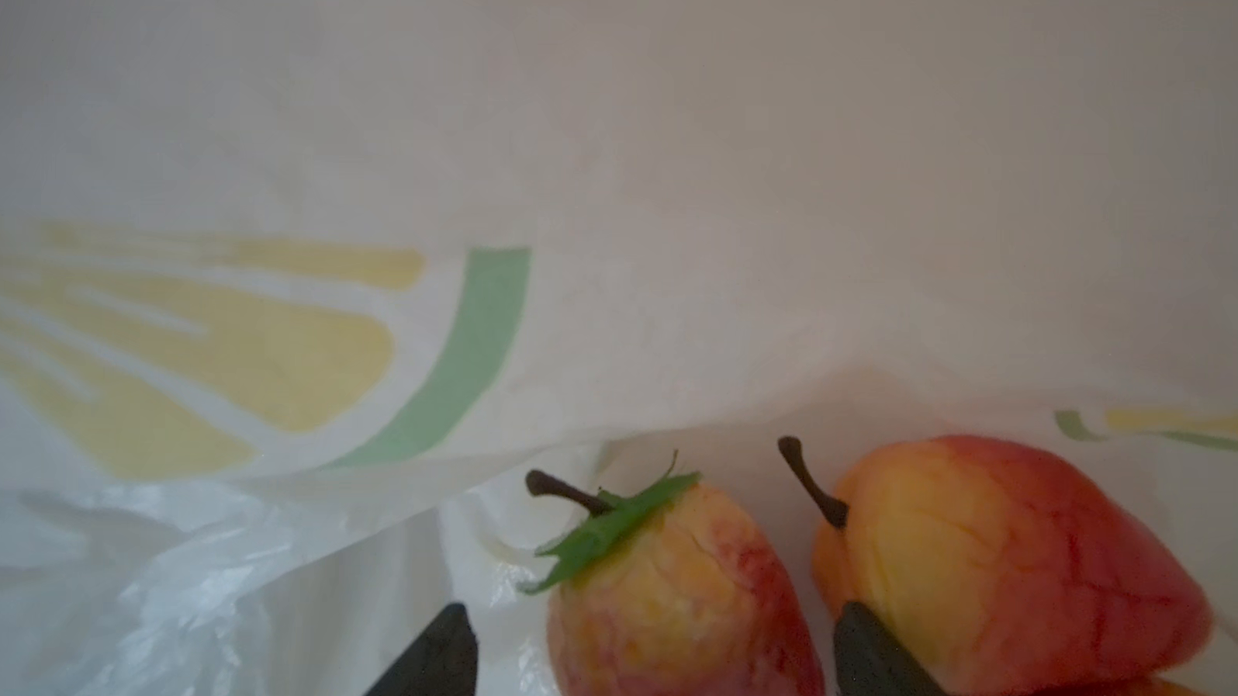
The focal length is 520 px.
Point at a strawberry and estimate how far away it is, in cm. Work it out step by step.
Pixel: (686, 654)
Edge pixels: (548, 642), (810, 642)
Span in pixels = 810 − 548 = 262 px
Physical span ≈ 5.0 cm
Depth = focal length × physical span / span in pixels = 520 × 5.0 / 262 = 9.9 cm
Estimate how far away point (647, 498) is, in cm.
10.7
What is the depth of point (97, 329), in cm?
18.4
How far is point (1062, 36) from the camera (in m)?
0.181
